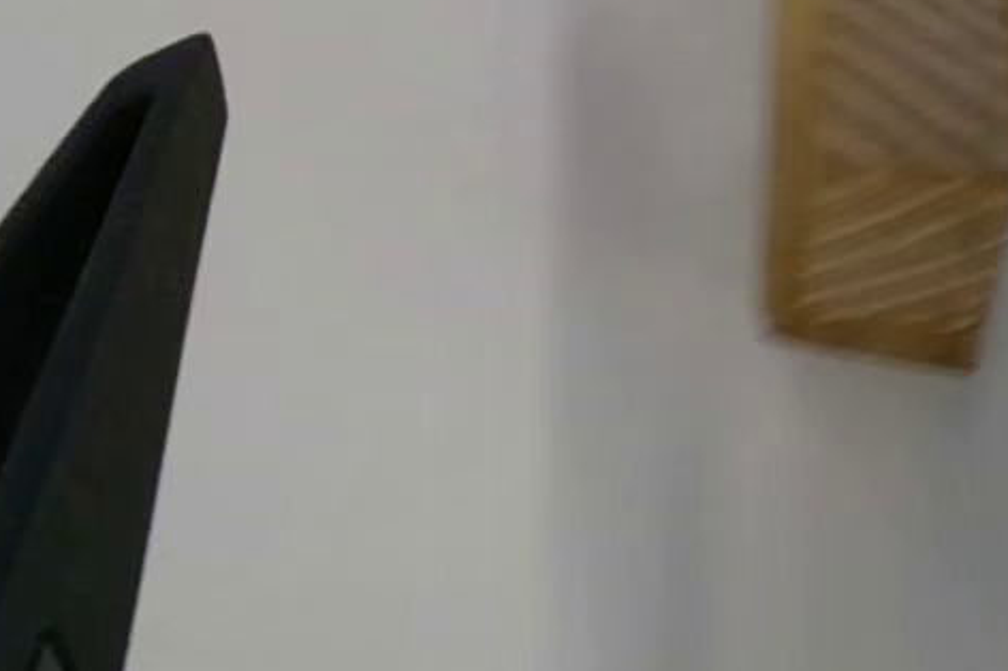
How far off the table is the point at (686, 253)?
0 mm
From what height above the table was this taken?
234 mm
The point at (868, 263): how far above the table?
30 mm
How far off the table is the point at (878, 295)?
29 mm
